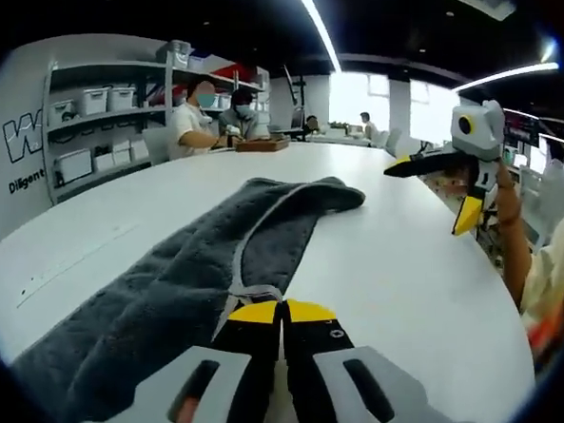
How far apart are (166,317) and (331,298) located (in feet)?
0.450

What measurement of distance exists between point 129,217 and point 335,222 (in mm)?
374

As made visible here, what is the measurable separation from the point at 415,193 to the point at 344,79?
5868mm

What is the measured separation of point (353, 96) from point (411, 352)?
610.7 centimetres

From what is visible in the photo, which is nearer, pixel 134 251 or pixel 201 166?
pixel 134 251

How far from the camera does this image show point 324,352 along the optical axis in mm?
63

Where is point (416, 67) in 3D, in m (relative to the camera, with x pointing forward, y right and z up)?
(3.276, 3.447, 3.662)

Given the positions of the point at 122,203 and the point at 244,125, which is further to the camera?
the point at 244,125

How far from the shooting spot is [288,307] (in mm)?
100

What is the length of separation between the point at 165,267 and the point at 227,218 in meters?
0.093

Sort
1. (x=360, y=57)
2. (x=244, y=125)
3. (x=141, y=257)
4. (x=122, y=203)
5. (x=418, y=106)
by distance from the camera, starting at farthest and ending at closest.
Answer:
(x=418, y=106) > (x=360, y=57) > (x=244, y=125) > (x=122, y=203) > (x=141, y=257)

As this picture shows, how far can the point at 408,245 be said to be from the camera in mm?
227

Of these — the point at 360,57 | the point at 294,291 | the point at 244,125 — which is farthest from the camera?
the point at 360,57

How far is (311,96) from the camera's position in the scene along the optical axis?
5.176m

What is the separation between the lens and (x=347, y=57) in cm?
377.0

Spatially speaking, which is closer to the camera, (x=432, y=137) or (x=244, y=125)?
(x=244, y=125)

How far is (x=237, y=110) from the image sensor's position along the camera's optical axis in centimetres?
171.1

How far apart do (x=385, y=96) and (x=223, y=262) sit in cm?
621.3

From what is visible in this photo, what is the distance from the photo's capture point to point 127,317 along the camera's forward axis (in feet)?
0.355

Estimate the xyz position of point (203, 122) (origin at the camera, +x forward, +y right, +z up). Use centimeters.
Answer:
(131.6, -58.6, 66.7)

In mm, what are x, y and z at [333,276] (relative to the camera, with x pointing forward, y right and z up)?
(188, 51, -64)

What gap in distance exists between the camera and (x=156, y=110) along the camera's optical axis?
1734 mm

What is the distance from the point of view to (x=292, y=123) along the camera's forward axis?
204.2 cm
